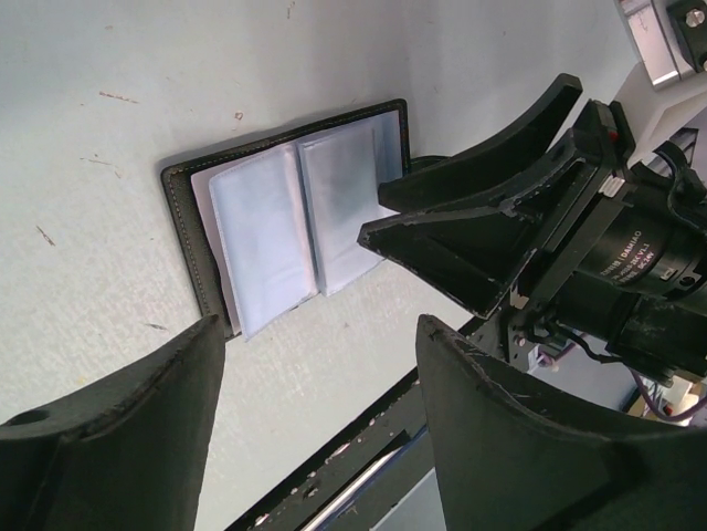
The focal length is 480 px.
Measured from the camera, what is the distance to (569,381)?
63.6cm

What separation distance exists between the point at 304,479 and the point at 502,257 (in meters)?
0.233

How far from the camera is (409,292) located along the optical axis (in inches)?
14.48

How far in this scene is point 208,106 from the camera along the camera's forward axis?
0.223m

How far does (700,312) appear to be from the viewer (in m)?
0.245

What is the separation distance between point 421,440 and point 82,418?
0.411m

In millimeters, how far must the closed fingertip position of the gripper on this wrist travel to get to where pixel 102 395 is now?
75

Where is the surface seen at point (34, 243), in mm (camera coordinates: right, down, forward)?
(-136, -9, 193)

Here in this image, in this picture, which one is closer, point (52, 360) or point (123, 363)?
point (52, 360)

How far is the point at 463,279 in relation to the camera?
254mm

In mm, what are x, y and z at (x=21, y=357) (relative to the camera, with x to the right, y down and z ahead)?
(-150, 42, 203)

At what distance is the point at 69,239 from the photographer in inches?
7.92

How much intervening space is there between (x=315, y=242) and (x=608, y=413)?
0.219 metres

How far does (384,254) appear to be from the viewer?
0.268 m

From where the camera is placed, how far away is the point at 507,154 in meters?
0.266

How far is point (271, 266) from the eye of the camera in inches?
10.52

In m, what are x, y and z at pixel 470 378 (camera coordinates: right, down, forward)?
(0.023, 0.022, 0.095)

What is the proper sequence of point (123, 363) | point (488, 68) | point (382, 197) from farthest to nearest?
point (488, 68) > point (382, 197) > point (123, 363)

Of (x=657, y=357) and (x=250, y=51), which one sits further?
(x=657, y=357)

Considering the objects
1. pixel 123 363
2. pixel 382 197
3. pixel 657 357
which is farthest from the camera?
pixel 657 357

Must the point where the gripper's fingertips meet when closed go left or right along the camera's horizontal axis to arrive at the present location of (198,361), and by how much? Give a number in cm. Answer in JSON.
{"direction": "left", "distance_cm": 2.7}

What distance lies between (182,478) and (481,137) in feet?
1.073

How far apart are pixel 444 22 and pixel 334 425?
29.1 cm

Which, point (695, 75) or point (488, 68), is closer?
point (695, 75)

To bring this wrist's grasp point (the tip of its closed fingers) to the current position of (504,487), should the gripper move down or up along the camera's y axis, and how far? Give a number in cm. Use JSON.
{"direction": "down", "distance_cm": 1.7}

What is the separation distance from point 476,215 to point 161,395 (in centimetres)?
17.7

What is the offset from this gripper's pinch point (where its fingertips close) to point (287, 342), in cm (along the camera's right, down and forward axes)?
(-3.2, 3.1, 15.5)
